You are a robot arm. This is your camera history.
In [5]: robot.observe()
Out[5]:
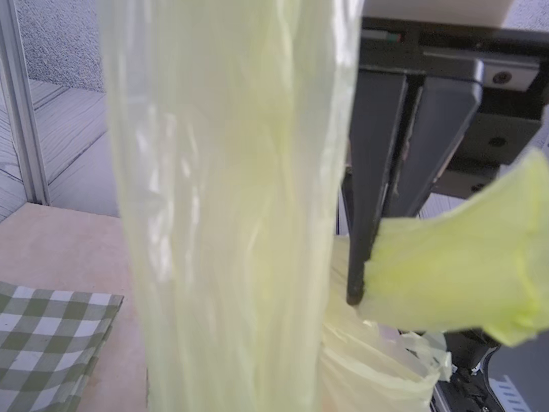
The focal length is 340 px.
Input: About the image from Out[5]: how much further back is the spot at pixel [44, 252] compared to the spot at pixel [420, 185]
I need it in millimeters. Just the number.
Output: 393
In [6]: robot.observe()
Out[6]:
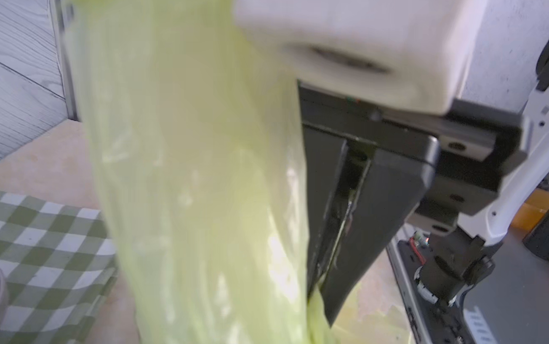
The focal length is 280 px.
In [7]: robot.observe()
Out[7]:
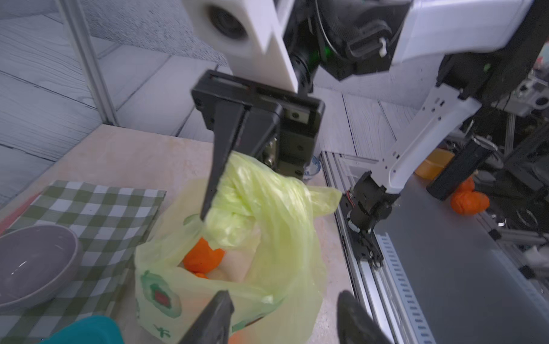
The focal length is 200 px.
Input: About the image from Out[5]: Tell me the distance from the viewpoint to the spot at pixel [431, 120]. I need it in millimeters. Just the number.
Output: 127
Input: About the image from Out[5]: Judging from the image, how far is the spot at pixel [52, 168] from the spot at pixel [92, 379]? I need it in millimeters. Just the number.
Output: 459
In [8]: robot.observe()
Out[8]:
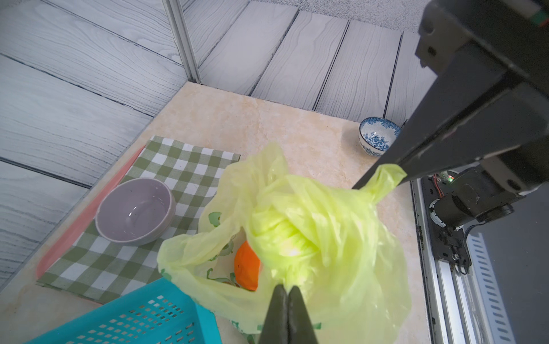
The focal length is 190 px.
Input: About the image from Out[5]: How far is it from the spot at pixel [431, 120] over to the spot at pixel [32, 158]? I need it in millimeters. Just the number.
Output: 718
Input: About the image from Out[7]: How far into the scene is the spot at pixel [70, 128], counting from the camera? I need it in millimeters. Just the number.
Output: 524
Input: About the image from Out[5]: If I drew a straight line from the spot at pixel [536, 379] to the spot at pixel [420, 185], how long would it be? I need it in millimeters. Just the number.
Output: 565
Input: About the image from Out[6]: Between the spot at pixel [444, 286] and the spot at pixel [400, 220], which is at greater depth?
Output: spot at pixel [444, 286]
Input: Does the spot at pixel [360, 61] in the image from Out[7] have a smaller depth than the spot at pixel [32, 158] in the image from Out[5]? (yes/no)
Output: yes
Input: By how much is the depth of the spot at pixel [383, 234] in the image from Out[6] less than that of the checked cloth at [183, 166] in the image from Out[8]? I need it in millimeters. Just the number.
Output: 341
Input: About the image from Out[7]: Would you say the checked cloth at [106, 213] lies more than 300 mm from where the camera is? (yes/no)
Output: yes
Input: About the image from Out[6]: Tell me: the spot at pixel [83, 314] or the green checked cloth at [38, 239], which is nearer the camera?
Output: spot at pixel [83, 314]
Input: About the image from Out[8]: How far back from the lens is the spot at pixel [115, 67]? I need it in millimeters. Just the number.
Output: 424
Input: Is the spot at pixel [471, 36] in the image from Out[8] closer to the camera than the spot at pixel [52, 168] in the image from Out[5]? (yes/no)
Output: yes
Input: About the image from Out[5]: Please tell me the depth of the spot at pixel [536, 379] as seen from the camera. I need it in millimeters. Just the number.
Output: 504
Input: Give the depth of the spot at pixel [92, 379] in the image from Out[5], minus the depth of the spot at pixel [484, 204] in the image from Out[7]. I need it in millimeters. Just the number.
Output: -275
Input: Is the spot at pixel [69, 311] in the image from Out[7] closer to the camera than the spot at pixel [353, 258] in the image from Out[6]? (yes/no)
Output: no
